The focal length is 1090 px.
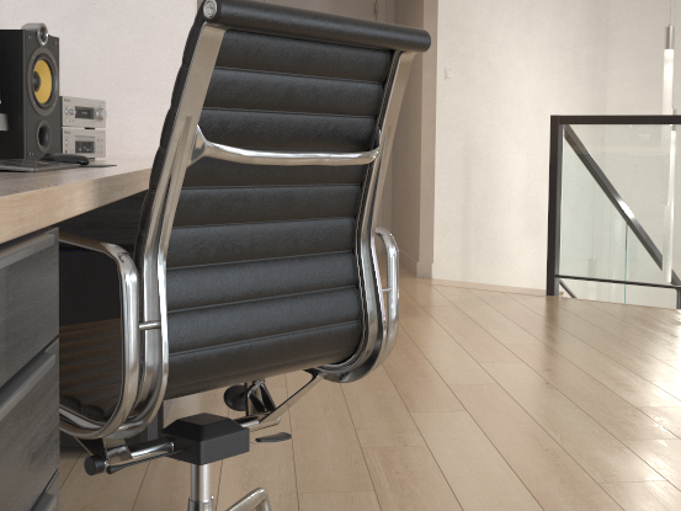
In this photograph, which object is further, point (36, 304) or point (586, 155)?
point (586, 155)

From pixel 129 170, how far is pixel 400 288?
427cm

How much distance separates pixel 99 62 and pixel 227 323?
2178 mm

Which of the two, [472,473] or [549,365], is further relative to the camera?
[549,365]

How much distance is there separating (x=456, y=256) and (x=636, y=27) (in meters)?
2.74

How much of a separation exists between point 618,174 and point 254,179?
14.4ft

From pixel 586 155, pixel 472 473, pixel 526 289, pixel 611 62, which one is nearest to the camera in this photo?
pixel 472 473

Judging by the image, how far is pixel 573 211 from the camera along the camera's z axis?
589 cm

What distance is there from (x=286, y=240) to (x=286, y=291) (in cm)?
8

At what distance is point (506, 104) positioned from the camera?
7.27m

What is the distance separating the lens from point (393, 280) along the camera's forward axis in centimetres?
188

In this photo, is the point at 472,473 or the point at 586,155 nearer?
the point at 472,473

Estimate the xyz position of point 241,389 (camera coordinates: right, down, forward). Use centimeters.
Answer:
(-18, 24, 203)

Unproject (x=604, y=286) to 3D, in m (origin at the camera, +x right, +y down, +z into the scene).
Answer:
(1.59, 0.19, 6.49)

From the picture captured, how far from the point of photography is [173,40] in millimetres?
3600

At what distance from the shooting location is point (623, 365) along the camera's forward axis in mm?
4056

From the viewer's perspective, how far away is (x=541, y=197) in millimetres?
7697

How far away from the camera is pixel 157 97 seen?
3.61 meters

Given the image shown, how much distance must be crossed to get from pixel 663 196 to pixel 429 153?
1.66 meters

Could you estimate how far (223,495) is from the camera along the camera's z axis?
2553 millimetres

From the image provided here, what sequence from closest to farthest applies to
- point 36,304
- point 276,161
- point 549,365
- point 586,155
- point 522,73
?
point 36,304
point 276,161
point 549,365
point 586,155
point 522,73

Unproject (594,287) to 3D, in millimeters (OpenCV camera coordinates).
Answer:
(1506, 192, 6392)

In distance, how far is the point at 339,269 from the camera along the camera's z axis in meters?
1.82
